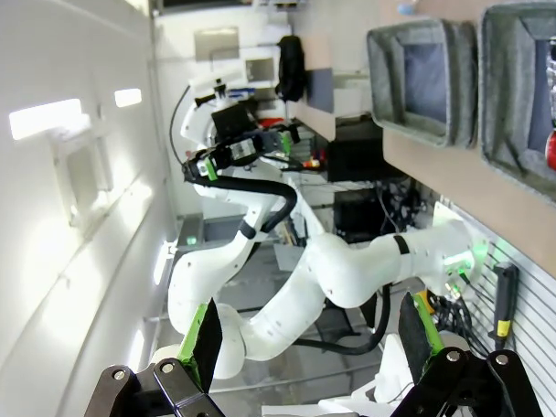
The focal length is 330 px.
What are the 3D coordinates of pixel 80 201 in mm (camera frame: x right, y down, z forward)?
(-1628, -66, 2440)

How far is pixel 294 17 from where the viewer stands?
17.027 ft

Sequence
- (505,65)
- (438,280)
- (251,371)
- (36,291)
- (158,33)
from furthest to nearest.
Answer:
(158,33)
(251,371)
(36,291)
(438,280)
(505,65)

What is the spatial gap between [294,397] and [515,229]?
2.877 meters

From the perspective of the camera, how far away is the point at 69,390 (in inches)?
66.65

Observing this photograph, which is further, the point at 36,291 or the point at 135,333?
the point at 135,333

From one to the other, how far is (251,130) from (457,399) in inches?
17.14

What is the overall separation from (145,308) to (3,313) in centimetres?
234.8

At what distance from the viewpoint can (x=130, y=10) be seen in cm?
401.8

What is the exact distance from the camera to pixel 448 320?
81.2 cm

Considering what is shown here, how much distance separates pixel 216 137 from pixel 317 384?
116.86 inches

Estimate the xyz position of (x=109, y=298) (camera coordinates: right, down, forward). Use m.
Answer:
(-1.524, 0.802, 2.697)

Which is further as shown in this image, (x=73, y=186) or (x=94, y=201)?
(x=94, y=201)

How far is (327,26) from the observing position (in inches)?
142.94

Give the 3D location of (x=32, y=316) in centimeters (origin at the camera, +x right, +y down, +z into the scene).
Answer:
(-147.4, 63.5, 155.2)

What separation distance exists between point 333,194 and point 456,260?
206.3 centimetres

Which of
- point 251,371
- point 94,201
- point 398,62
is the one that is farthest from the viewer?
point 251,371

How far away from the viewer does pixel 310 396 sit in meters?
2.745

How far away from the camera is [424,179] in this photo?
2.277ft

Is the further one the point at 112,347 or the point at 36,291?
the point at 112,347

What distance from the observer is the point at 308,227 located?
233.7 centimetres

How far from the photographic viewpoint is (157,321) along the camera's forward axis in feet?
11.273

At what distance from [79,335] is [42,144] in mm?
1396
